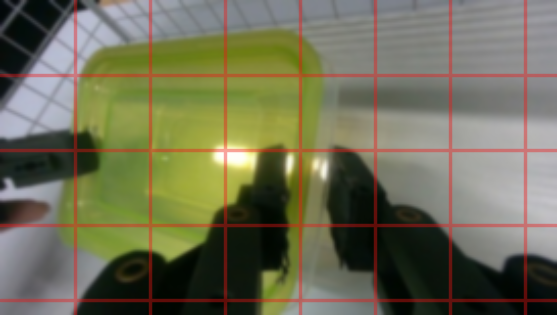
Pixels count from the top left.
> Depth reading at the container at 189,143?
16.4 centimeters
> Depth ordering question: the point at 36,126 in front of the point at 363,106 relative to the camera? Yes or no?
no
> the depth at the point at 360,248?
7.8 centimeters
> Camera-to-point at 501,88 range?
14.1 centimeters
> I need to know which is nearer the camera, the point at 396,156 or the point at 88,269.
the point at 396,156
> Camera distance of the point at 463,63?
15.4 centimeters
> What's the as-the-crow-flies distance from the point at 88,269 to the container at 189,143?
14.2 centimeters
